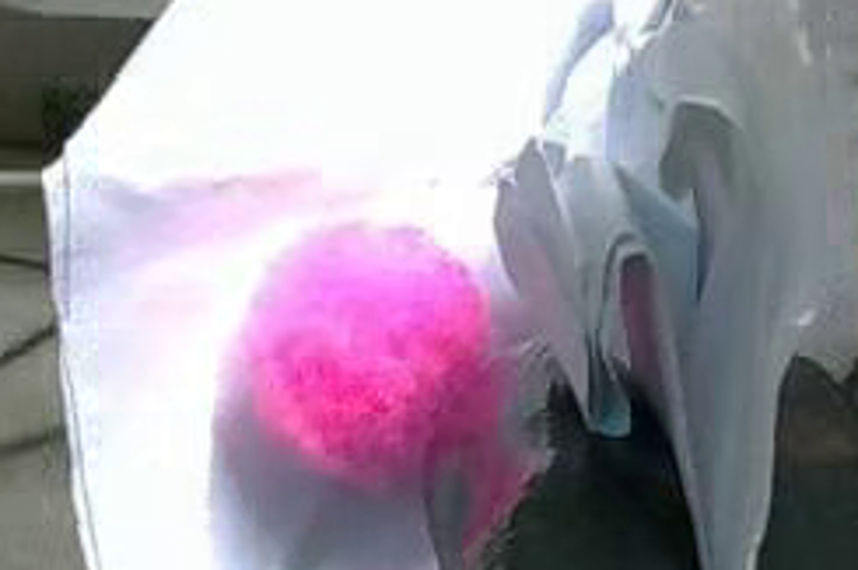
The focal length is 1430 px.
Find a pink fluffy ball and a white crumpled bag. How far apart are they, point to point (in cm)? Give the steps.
Pink fluffy ball: at (365, 347), depth ≈ 11.6 cm
White crumpled bag: at (372, 148), depth ≈ 12.2 cm
Gap in the image plane ≈ 1.7 cm
Depth gap = 12.2 - 11.6 = 0.6 cm
Total distance = √(gap in the image plane² + depth gap²) = √(1.7² + 0.6²) = 1.8 cm
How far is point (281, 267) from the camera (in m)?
0.118
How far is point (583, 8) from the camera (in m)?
0.129
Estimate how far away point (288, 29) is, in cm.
12.5
